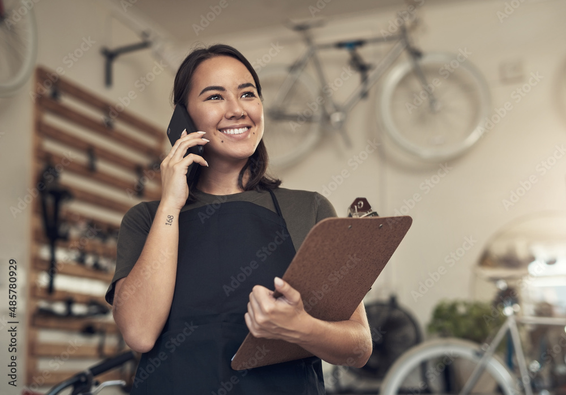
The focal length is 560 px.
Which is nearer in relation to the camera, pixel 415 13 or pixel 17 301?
pixel 17 301

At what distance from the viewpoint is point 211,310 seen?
42.8 inches

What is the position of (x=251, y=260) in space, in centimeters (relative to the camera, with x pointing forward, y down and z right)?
(115, 13, -6)

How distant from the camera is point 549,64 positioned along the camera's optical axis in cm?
441

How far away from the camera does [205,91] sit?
133 centimetres

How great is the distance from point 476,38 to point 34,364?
4.07m

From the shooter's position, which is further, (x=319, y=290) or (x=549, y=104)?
(x=549, y=104)

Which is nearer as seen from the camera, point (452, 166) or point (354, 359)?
point (354, 359)

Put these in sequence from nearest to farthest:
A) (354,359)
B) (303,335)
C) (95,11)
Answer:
1. (303,335)
2. (354,359)
3. (95,11)

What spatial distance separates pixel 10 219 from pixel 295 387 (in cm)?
273

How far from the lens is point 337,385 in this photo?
13.5 feet

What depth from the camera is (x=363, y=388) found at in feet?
14.3

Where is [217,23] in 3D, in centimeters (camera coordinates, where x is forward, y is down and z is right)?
(500, -156, -59)

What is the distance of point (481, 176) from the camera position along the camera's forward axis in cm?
447

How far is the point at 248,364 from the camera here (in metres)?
1.02

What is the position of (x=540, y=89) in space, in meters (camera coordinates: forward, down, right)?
(4.41, -0.85, 2.03)

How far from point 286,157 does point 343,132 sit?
544mm

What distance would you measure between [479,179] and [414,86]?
3.15 ft

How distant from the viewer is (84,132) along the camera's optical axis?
13.1 ft

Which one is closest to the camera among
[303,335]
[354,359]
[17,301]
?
[303,335]

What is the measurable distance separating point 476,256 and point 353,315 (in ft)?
11.6

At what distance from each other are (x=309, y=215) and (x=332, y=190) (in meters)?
3.69

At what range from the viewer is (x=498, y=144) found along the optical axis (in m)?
4.46
